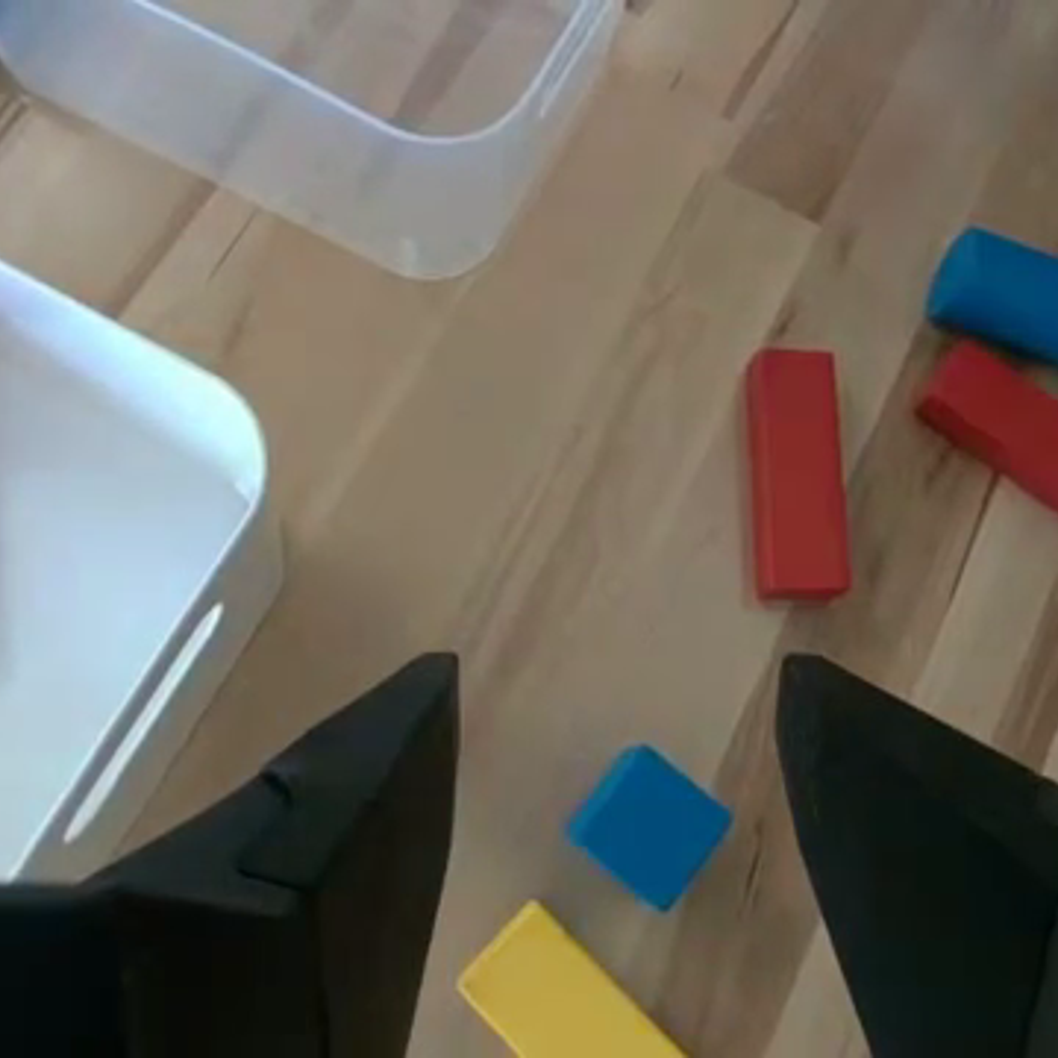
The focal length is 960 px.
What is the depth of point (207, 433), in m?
0.243
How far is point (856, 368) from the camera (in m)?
0.313
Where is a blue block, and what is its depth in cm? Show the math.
Pixel: (648, 824)
Edges: (600, 786), (700, 867)
Size in the image = √((700 − 600)² + (867 − 786)²) = 129 px
True size ≈ 3.2 cm
Distance = focal length × true size ÷ size in the image = 960 × 3.2 ÷ 129 = 23.8 cm
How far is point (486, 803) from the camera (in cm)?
26.7
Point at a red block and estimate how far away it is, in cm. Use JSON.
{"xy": [988, 407], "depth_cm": 29.8}
